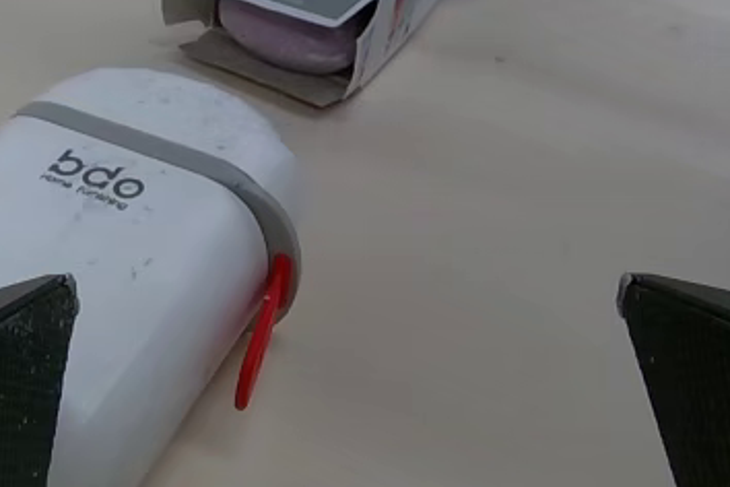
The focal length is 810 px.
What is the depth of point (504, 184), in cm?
23.1
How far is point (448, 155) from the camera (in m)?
0.239
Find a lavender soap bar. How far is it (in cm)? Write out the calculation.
Position in the image: (285, 34)
Edge pixels: (221, 28), (356, 49)
Apparent size = sqrt((356 - 221)**2 + (49 - 28)**2) = 137 px
Actual size ~ 4.3 cm
Depth = focal length * actual size / apparent size = 810 * 4.3 / 137 = 25.4 cm
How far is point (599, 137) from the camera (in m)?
0.254
